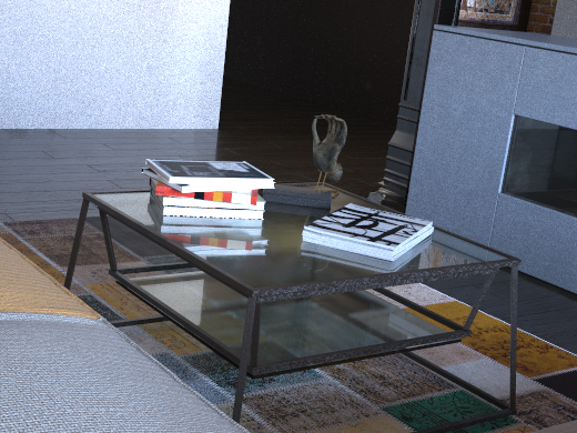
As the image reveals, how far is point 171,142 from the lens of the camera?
5427 mm

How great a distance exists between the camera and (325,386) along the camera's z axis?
2441 millimetres

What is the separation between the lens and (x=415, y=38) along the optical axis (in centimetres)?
432

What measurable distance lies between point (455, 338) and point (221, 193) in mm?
648

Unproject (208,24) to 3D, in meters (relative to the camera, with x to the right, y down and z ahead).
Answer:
(-0.47, -1.11, 5.81)

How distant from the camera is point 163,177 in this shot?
2.33 meters

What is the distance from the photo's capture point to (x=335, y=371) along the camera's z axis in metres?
2.55

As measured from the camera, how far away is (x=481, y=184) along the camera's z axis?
3.80 m

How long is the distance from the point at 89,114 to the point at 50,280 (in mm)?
3712

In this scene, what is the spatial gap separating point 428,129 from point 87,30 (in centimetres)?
225

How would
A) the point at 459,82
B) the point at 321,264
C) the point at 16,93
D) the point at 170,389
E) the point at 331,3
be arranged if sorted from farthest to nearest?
1. the point at 331,3
2. the point at 16,93
3. the point at 459,82
4. the point at 321,264
5. the point at 170,389

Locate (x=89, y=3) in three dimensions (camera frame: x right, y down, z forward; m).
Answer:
(-1.07, -1.14, 5.36)

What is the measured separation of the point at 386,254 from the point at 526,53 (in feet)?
5.60

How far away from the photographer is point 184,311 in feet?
7.59

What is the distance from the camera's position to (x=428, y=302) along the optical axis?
3.19 metres

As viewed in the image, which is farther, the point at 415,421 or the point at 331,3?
the point at 331,3

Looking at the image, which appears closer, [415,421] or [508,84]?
[415,421]

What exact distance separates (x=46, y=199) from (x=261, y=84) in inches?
178

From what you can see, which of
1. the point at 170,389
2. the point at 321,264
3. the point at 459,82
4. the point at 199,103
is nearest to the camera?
the point at 170,389

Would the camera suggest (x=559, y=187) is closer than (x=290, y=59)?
Yes

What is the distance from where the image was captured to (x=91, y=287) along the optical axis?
296 centimetres

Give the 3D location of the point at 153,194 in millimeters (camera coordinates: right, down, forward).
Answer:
(-338, -53, 2472)

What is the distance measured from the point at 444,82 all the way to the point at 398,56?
304cm
